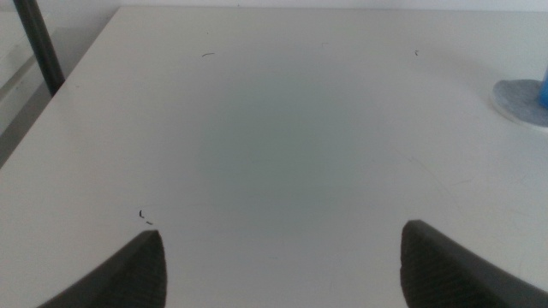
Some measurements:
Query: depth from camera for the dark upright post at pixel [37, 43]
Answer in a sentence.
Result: From the viewpoint of this photo, the dark upright post at pixel [37, 43] is 37.0 centimeters away.
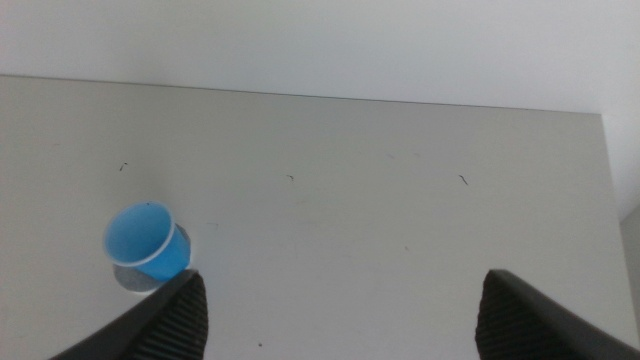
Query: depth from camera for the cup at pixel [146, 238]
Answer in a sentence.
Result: From the viewpoint of this photo, the cup at pixel [146, 238] is 48.7 centimeters away.
